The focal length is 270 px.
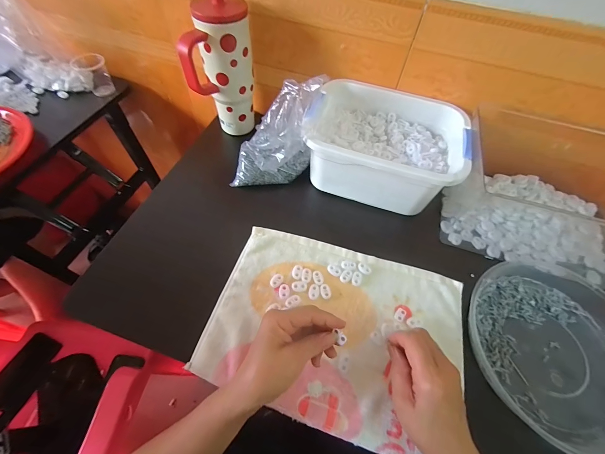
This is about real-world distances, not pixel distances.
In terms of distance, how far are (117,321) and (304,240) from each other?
1.086 ft

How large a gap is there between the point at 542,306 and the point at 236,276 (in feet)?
1.50

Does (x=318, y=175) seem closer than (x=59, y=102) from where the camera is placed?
Yes

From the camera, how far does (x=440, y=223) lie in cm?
47.2

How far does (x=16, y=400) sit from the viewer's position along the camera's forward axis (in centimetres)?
69.2

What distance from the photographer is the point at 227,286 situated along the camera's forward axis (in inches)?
15.47

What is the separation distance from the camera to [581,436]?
32.8 cm

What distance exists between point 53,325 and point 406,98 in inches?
42.33

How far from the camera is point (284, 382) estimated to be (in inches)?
10.55

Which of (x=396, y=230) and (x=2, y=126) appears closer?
(x=396, y=230)

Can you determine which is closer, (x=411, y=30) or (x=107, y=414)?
(x=411, y=30)

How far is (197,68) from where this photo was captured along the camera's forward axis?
469 millimetres

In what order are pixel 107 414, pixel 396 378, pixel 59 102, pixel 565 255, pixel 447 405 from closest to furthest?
pixel 447 405 < pixel 396 378 < pixel 565 255 < pixel 107 414 < pixel 59 102

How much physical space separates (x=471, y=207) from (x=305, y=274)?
32.6 cm

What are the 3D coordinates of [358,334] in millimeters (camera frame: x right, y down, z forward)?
(76, 147, 369)

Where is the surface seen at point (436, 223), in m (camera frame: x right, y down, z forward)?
(0.234, -0.005, 0.475)

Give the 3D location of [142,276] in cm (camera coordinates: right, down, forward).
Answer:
(-27.3, 8.5, 46.0)

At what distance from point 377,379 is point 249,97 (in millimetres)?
511

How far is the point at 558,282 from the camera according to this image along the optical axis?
0.42m

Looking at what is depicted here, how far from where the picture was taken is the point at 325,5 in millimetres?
419

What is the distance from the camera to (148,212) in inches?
17.83

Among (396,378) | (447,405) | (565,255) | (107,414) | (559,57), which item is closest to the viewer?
(447,405)

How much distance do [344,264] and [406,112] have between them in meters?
0.31
